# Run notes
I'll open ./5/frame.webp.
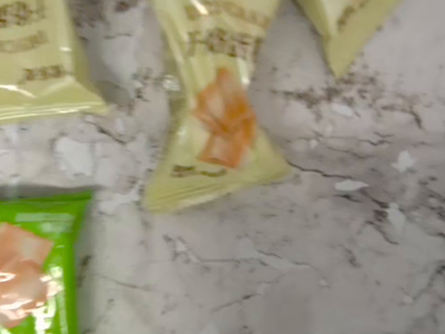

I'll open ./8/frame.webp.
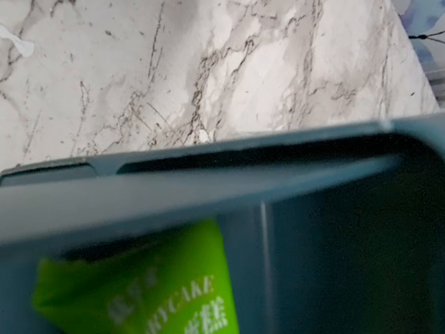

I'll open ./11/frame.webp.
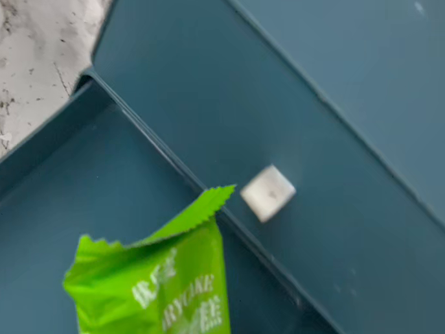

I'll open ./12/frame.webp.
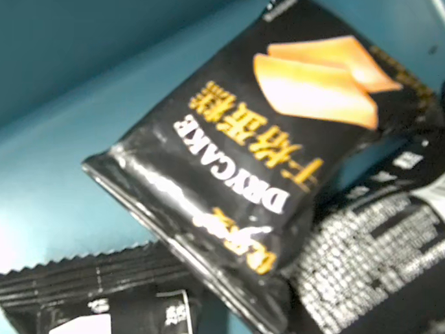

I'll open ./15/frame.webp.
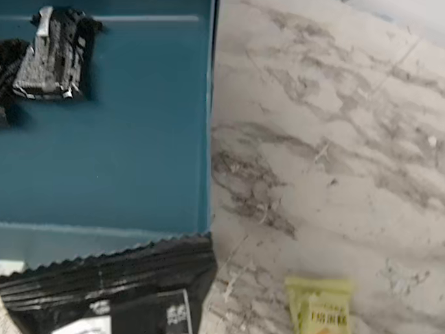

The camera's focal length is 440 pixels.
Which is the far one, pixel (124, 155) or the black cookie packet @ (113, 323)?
pixel (124, 155)

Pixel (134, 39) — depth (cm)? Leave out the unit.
30.5

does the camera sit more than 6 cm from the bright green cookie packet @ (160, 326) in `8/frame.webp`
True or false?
true

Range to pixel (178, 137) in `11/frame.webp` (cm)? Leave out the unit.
19.2

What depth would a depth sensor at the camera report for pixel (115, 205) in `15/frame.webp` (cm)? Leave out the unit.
23.7

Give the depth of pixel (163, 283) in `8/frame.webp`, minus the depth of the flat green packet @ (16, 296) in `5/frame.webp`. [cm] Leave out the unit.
-4.6

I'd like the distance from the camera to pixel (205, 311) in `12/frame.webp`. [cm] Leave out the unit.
11.8

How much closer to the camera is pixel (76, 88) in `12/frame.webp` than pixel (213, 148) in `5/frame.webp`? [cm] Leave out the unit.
2.9

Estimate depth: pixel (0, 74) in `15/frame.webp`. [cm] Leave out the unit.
25.9

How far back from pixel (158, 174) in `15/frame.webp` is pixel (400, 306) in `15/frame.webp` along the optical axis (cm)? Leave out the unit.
13.4

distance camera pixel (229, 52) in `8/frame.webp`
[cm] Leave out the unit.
27.1

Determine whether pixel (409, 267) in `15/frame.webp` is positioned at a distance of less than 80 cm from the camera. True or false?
true

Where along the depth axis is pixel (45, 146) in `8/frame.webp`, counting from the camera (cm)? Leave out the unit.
17.3

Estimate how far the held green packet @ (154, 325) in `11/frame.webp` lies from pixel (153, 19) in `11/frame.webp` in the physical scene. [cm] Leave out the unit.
11.2

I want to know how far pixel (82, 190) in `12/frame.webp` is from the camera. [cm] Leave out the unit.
10.8

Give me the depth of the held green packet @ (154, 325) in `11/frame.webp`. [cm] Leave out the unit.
8.4

